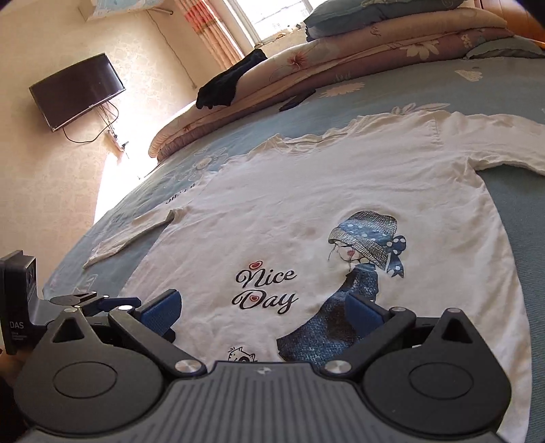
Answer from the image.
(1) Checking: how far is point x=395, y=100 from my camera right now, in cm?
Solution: 41.8 cm
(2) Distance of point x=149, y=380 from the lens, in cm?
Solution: 4.8 cm
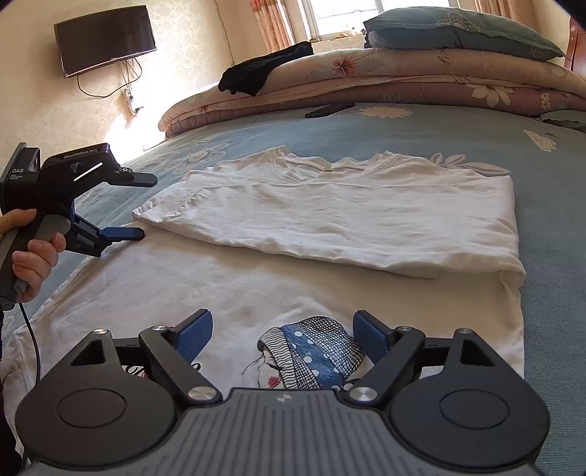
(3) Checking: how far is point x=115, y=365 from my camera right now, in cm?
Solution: 6.0 cm
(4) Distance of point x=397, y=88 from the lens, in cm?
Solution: 68.5 cm
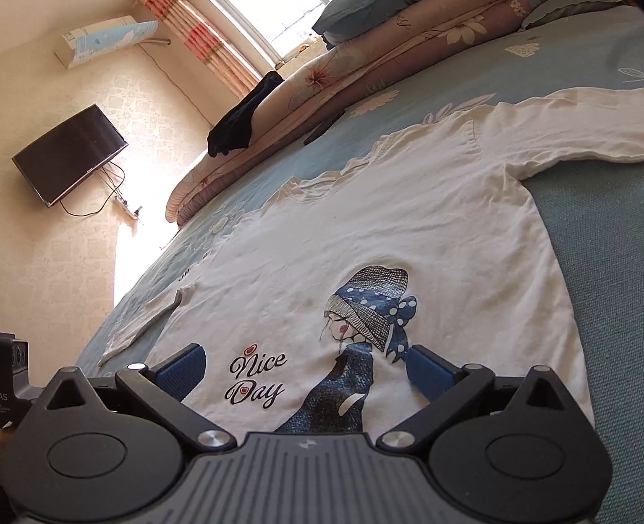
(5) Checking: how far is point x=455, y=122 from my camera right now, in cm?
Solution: 31.3 cm
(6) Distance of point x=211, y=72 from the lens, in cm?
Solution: 233.2 cm
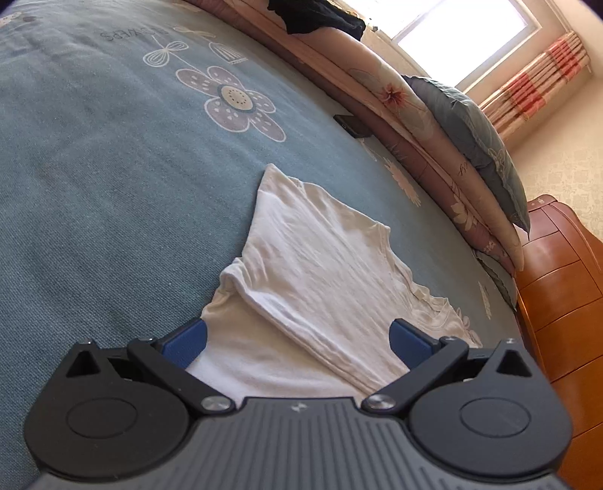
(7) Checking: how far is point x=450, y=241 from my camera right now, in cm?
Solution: 69.1 cm
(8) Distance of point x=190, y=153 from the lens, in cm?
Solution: 22.3 cm
